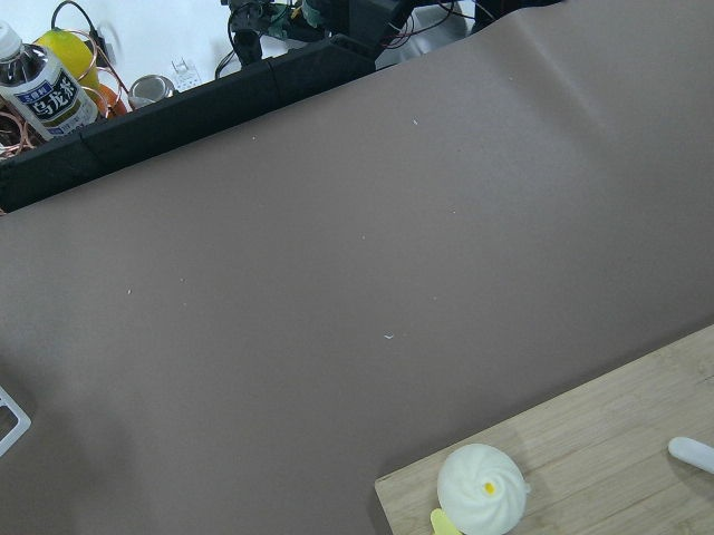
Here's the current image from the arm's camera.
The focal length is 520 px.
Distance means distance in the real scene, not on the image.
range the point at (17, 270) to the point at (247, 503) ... 30.1 cm
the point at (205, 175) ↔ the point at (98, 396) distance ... 22.1 cm
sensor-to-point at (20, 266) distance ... 47.6 cm
